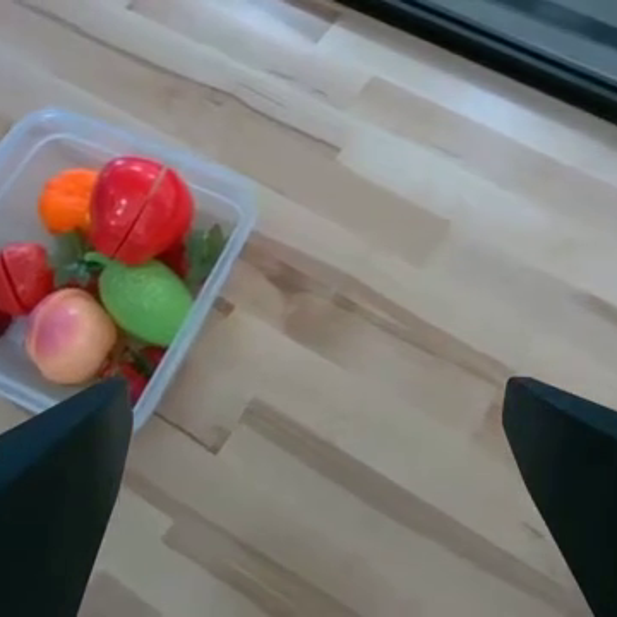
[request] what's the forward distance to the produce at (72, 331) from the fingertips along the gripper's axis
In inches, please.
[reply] 8.0 inches.
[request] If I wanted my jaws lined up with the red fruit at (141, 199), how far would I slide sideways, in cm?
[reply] Left 9.0 centimeters.
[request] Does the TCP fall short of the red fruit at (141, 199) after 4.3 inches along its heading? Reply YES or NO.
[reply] YES.
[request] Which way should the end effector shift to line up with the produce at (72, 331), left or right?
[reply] Left.
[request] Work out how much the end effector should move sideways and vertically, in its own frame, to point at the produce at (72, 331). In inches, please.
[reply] Left 5.2 inches; down 2.8 inches.
